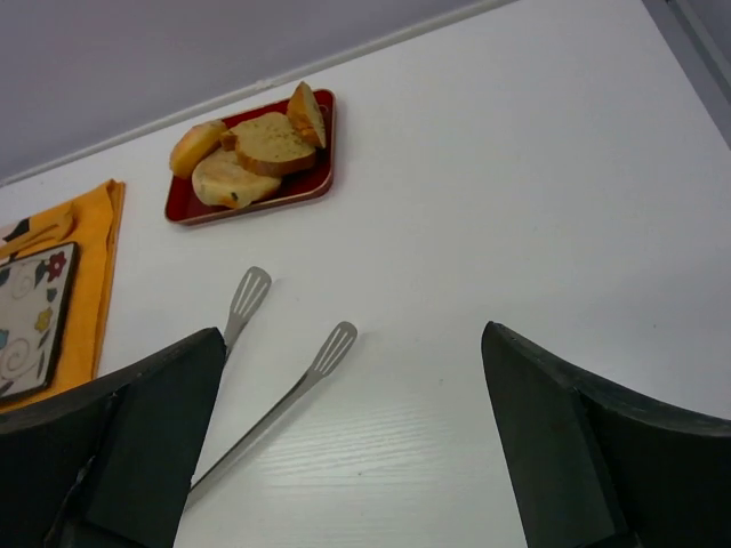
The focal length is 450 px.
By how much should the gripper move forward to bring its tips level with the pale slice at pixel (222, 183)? 0.333 metres.
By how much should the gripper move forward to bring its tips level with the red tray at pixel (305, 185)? 0.347 metres.
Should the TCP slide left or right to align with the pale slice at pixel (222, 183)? Left.
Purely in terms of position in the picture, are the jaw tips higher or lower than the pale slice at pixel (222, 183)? Lower.
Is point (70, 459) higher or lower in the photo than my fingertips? Lower.
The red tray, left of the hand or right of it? Left.
